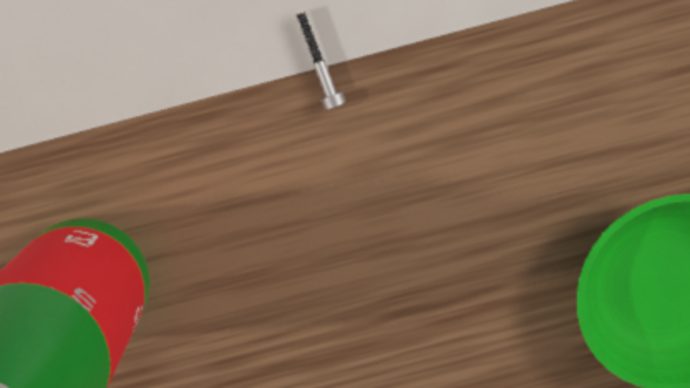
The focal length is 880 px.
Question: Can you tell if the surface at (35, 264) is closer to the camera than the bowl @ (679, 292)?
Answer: Yes

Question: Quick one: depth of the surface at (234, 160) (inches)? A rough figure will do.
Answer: 14 inches or so.

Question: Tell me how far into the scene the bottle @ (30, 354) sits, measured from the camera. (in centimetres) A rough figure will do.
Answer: It's 25 centimetres away.

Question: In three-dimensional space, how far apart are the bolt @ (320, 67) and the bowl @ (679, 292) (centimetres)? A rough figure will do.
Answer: 18 centimetres

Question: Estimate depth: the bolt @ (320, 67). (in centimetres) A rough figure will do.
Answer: I'd estimate 35 centimetres.

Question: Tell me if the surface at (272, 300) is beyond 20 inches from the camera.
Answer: No

